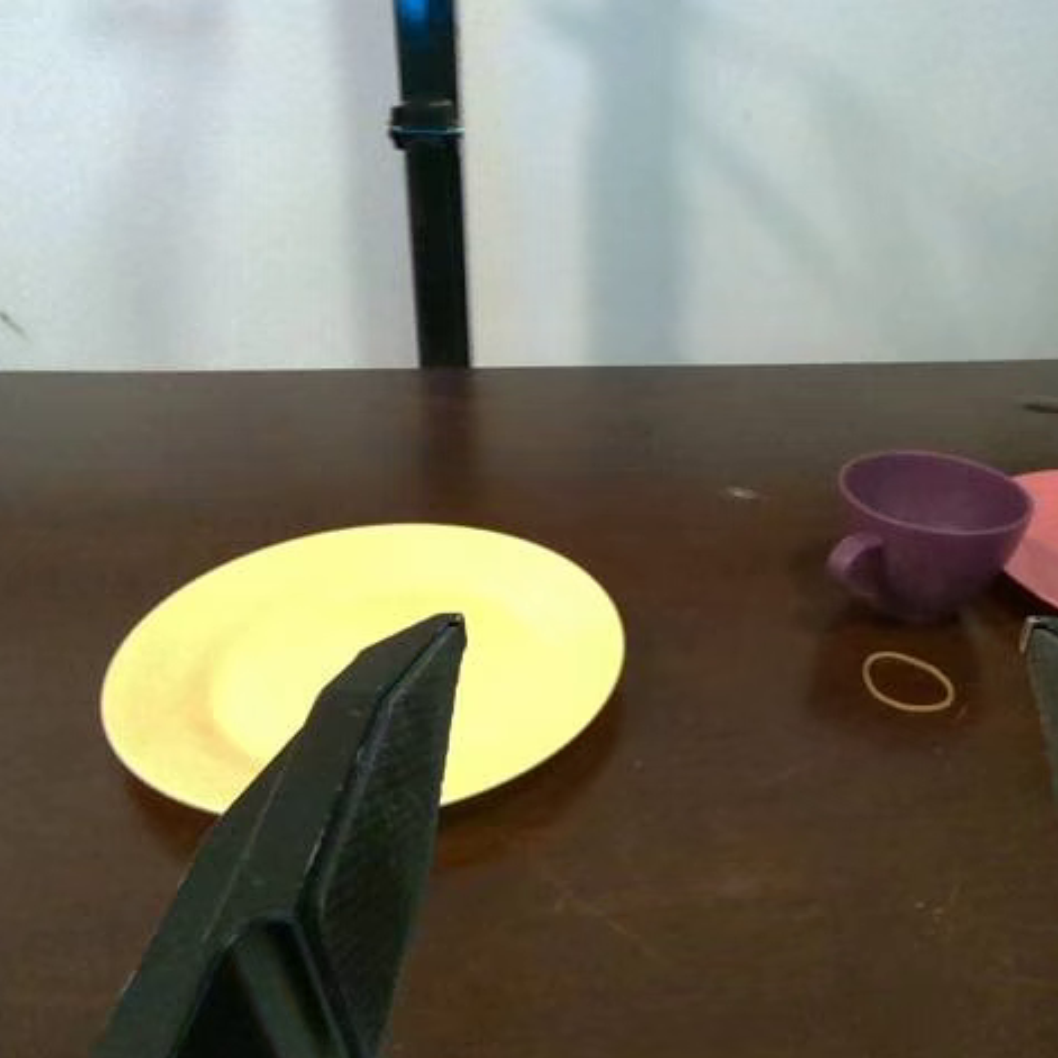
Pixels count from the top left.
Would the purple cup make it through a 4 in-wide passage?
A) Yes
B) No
A
